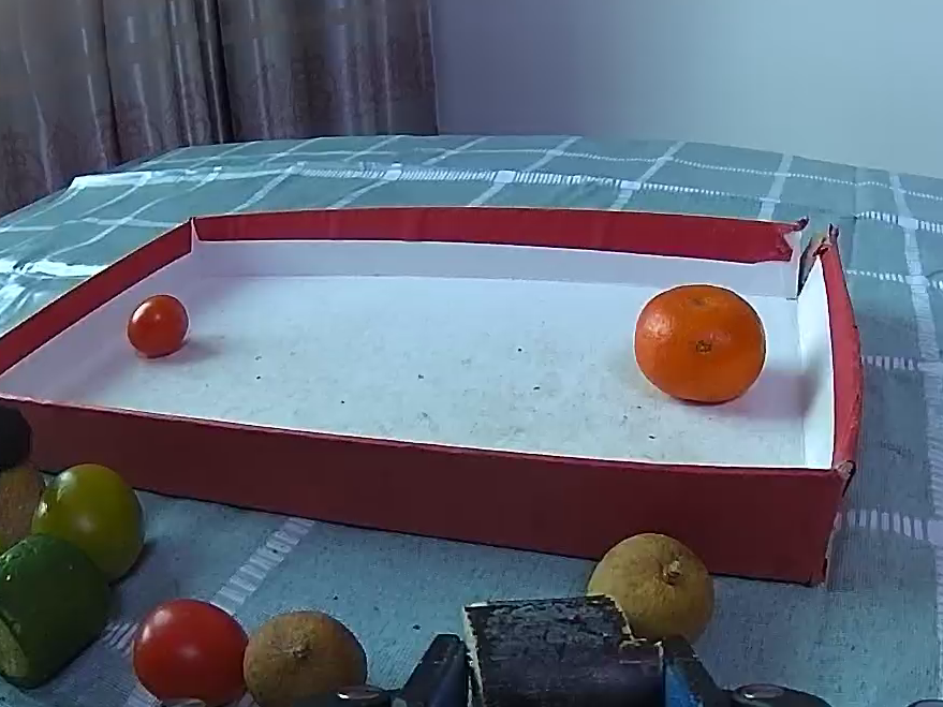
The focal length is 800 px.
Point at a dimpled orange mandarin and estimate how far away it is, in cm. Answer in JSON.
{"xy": [700, 344], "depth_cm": 25.9}
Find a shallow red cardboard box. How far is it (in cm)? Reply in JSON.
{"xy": [397, 489], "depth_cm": 21.0}
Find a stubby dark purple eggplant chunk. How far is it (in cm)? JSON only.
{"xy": [563, 682], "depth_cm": 12.6}
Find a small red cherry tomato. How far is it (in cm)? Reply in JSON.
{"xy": [158, 325], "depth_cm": 31.4}
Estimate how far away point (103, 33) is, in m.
0.84
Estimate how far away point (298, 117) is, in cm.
117.7
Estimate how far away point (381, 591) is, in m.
0.20
